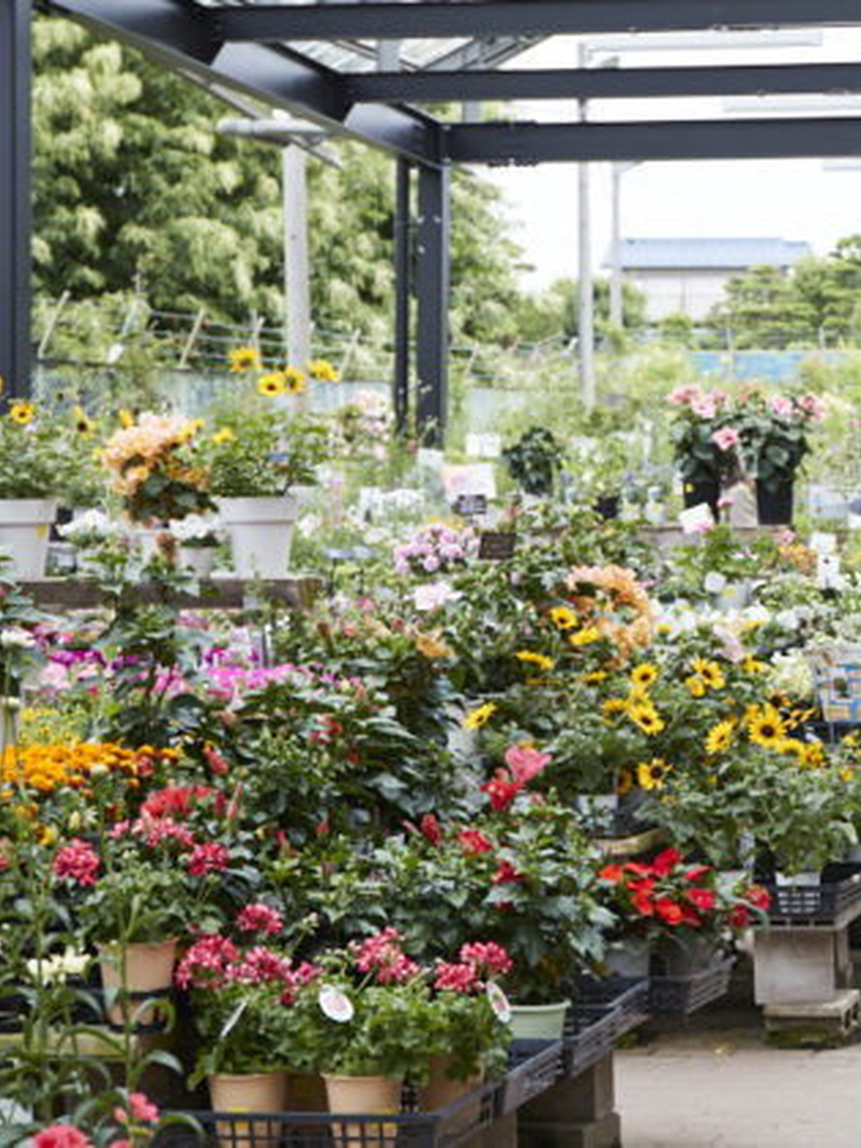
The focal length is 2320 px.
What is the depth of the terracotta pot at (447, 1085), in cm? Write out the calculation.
Opposite edges: (418, 1109), (484, 1069)
Real size ≈ 12.2 cm
Apparent size = √((484 − 418)² + (1109 − 1069)²) = 77 px
Distance from the camera = focal length × real size / apparent size = 2320 × 12.2 / 77 = 367.6 cm
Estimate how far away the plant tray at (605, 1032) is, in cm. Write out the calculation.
Opposite edges: (588, 979), (588, 1068)
Real size ≈ 16.1 cm
Apparent size = 1068 − 979 = 89 px
Distance from the camera = focal length × real size / apparent size = 2320 × 16.1 / 89 = 419.7 cm
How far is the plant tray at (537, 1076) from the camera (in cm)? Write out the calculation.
Opposite edges: (515, 1039), (515, 1112)
Real size ≈ 12.4 cm
Apparent size = 1112 − 1039 = 73 px
Distance from the camera = focal length × real size / apparent size = 2320 × 12.4 / 73 = 394.1 cm
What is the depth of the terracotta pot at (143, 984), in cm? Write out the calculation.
Opposite edges: (134, 942), (134, 1028)
Real size ≈ 13.7 cm
Apparent size = 1028 − 942 = 86 px
Distance from the camera = focal length × real size / apparent size = 2320 × 13.7 / 86 = 369.6 cm
